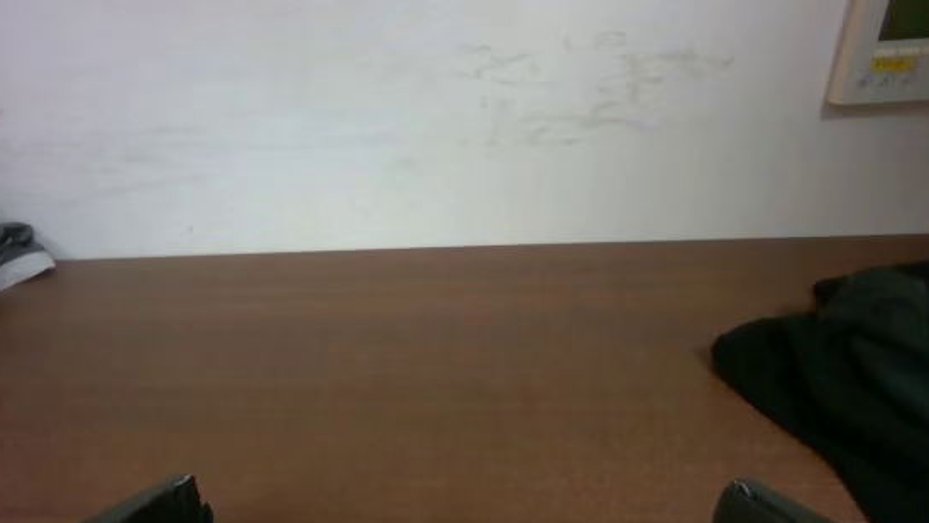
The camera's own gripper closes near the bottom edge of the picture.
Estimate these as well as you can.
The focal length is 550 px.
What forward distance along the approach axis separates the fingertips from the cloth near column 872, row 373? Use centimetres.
Something like 23.8 cm.
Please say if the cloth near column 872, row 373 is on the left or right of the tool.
My answer: right.
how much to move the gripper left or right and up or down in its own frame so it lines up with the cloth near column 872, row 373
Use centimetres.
It's 27.1 cm to the right and 11.9 cm down.
